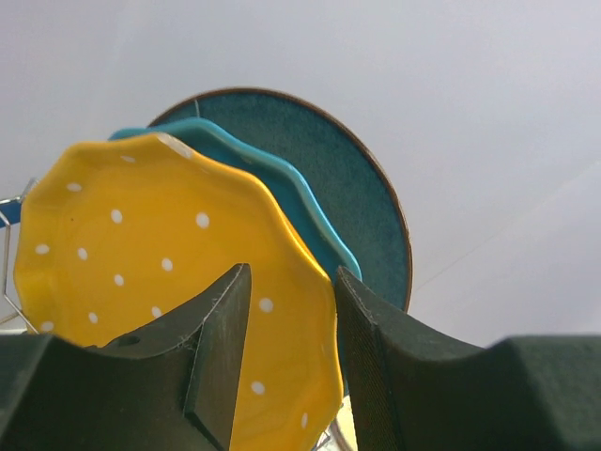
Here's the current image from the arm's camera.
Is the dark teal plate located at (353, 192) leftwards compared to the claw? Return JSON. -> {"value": false}
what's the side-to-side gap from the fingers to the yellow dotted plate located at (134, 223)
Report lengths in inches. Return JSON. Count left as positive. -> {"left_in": 3.2}
